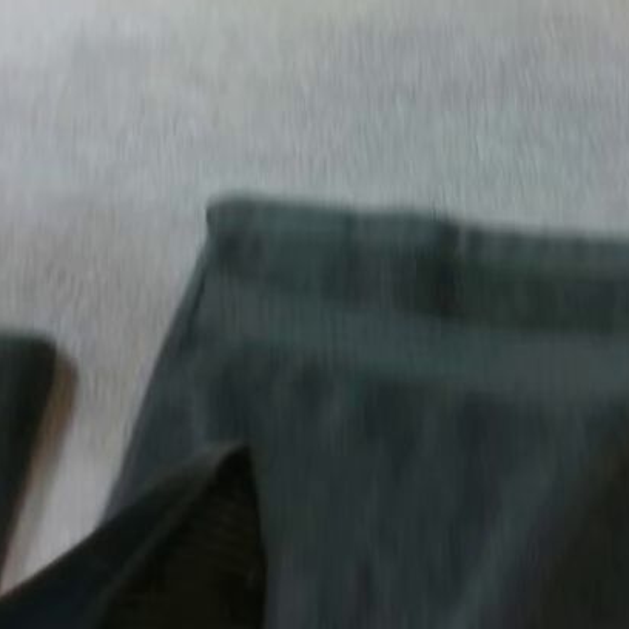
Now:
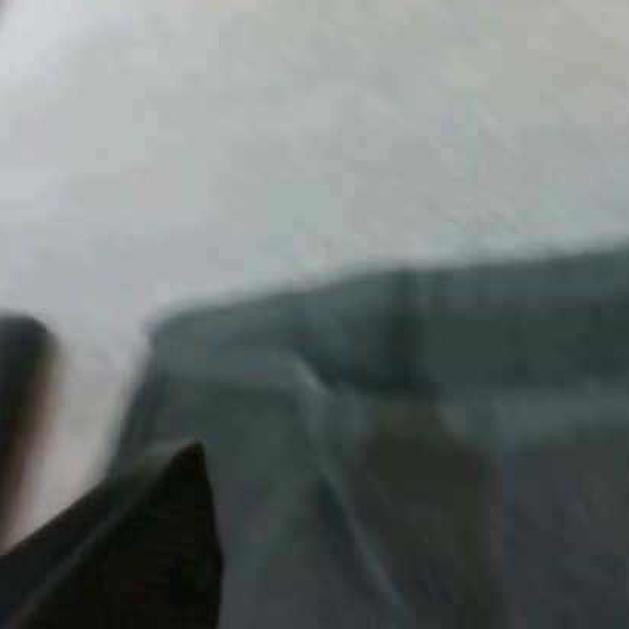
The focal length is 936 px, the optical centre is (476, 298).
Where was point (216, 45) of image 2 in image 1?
[272, 109]
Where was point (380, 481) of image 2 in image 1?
[428, 573]
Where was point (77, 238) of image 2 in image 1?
[109, 262]
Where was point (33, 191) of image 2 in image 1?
[53, 197]
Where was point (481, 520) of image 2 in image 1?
[519, 624]
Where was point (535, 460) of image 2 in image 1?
[570, 584]
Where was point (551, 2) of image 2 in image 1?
[613, 185]
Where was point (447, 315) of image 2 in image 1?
[499, 441]
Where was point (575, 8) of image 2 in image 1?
out of view
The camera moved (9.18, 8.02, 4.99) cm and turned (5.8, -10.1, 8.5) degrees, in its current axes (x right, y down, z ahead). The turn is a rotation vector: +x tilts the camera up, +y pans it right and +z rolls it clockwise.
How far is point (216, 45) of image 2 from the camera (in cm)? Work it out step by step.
Match in image 1: (272, 109)
Lens distortion: small
Corrected for the turn = (272, 109) rotated by (-5.8, 10.1, -8.5) degrees = (424, 228)
Disparity in x = 424 - 216 = 208 px
Pixels from centre = 424 - 476 = -52 px
Depth = (focal length · move right - pixels from centre · move ahead) / disparity = (936 · 9.18 - (-52) · 4.99) / 208 = (8592.48 - (-259.48)) / 208 = 8851.96 / 208 = 42.6 cm
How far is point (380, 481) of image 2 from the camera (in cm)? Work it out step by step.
Match in image 1: (428, 573)
Lens distortion: small
Corrected for the turn = (428, 573) rotated by (-5.8, 10.1, -8.5) degrees = (645, 675)
Disparity in x = 645 - 380 = 265 px
Pixels from centre = 645 - 476 = 169 px
Depth = (focal length · move right - pixels from centre · move ahead) / disparity = (936 · 9.18 - 169 · 4.99) / 265 = (8592.48 - 843.31) / 265 = 7749.17 / 265 = 29.2 cm
